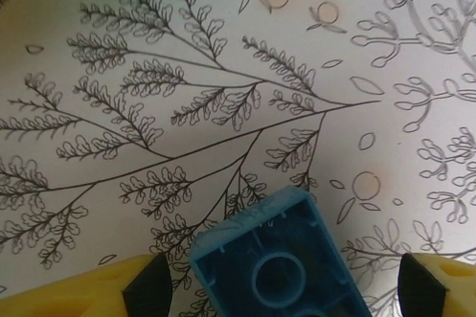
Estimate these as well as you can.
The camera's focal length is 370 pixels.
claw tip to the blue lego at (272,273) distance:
0.3 centimeters
